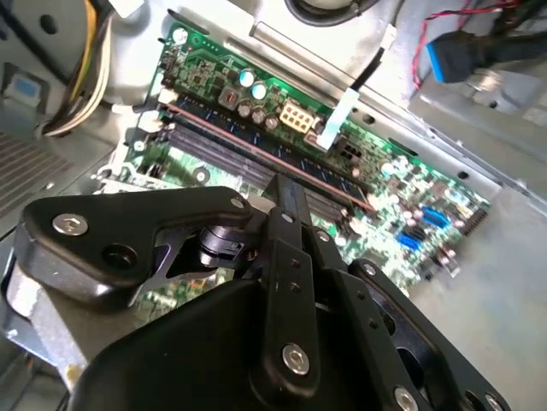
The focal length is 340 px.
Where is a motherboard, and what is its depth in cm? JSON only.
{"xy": [231, 126], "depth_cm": 19.1}
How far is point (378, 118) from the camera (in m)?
0.22
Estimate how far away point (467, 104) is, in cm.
16.4
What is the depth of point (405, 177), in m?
0.23
